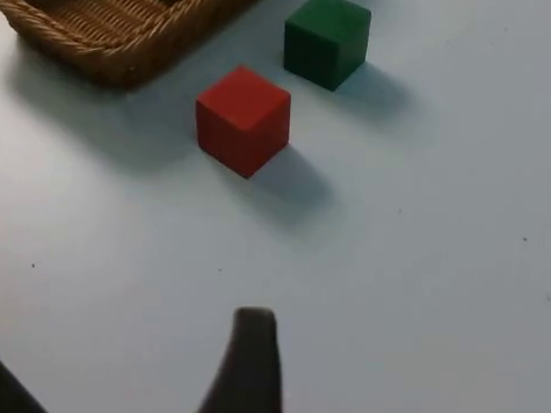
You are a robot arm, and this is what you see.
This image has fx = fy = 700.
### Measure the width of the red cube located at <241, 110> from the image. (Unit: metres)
0.075 metres

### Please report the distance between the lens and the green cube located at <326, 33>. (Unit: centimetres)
54.8 centimetres

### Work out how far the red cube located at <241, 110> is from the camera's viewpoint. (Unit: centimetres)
49.2 centimetres

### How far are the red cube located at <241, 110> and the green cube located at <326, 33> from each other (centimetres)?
10.9 centimetres

